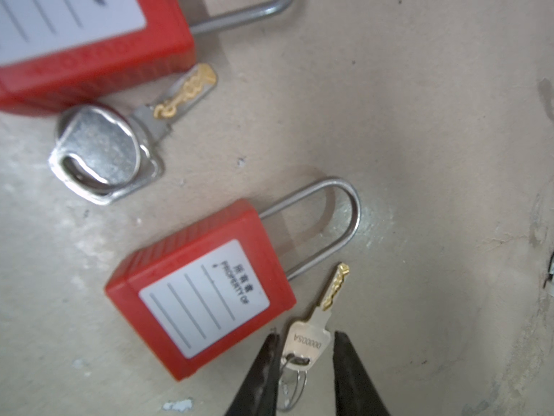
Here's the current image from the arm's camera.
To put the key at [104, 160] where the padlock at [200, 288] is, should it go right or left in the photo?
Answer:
right
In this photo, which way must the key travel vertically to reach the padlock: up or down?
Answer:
down
